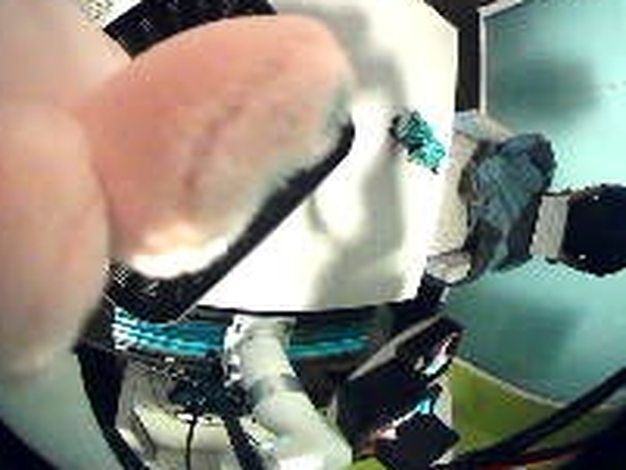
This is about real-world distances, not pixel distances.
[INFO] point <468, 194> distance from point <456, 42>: 0.800 m
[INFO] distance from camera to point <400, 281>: 0.598 m
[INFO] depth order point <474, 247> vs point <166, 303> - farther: Point <474, 247>
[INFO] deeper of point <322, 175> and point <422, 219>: Point <422, 219>
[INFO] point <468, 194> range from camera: 1.076 m
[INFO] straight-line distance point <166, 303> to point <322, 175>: 0.253 m
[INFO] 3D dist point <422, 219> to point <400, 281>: 0.163 m
